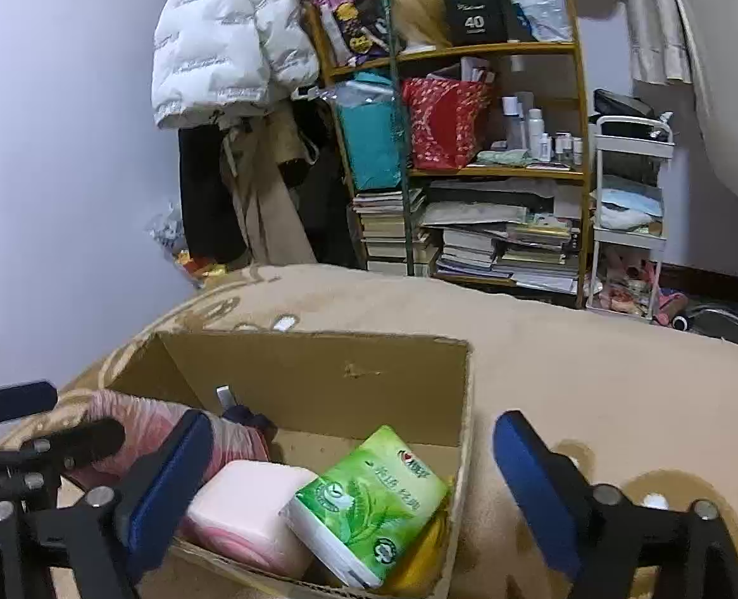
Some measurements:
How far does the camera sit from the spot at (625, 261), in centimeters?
It's roughly 99.1 cm from the lens.
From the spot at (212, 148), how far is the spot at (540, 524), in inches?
roughly 46.0 in
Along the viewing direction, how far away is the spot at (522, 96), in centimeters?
It's 88.1 cm away.
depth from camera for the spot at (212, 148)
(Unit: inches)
Looks like 39.9 in.
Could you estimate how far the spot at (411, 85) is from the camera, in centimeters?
The camera is 89.7 cm from the spot at (411, 85).
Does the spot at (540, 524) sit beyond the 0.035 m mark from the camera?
yes
